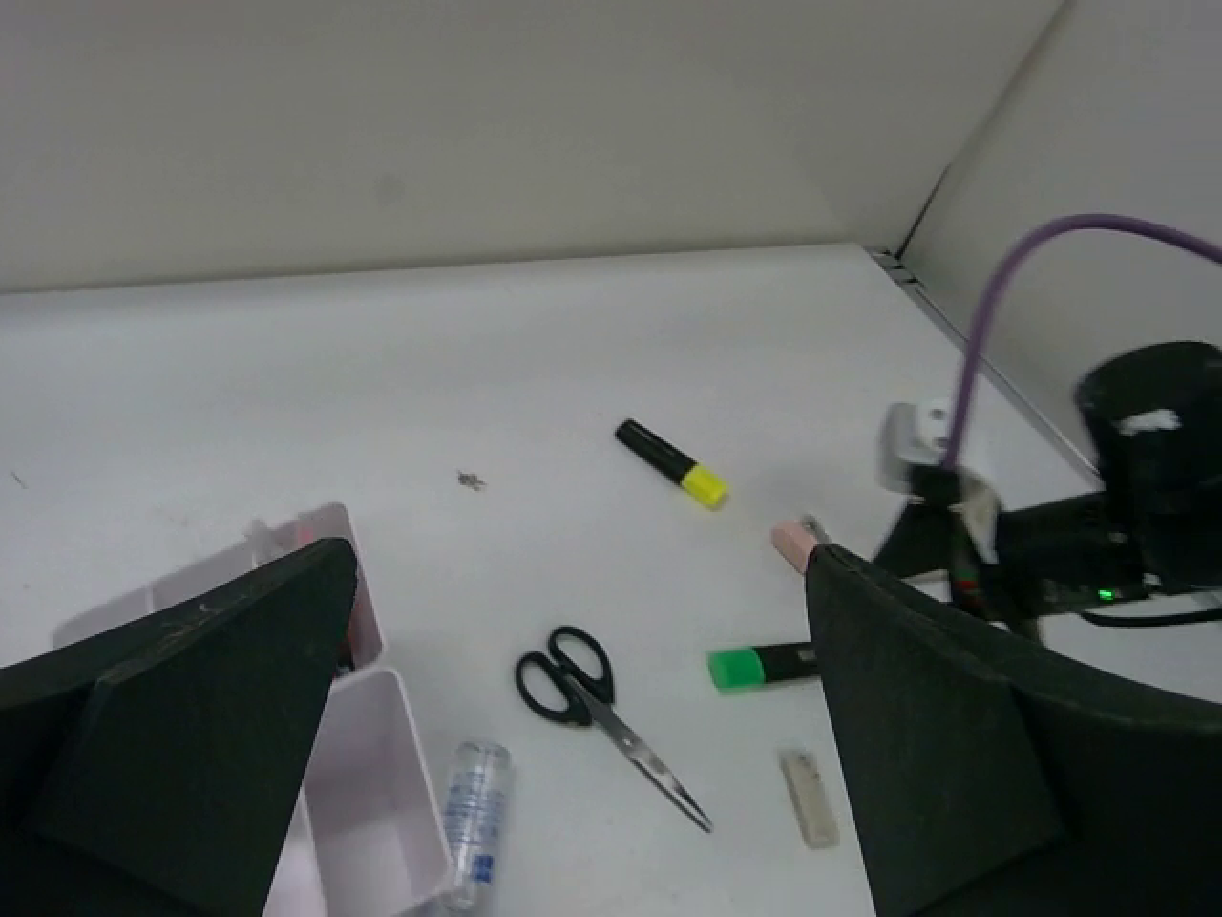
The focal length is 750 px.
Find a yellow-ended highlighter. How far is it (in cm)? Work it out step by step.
Pixel: (711, 491)
Endpoints: (623, 424), (723, 500)
Apparent size = √((723 - 623)² + (500 - 424)²) = 126 px
Physical size ≈ 10.5 cm
Depth = focal length · physical size / apparent size = 750 · 10.5 / 126 = 62.5 cm
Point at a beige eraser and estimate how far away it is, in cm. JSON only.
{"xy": [795, 543], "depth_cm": 58.7}
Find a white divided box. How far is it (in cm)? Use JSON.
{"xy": [367, 854], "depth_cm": 39.4}
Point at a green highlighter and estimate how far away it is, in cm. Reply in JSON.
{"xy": [749, 667], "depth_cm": 51.2}
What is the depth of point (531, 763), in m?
0.451
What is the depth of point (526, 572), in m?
0.532
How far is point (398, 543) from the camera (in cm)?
52.1
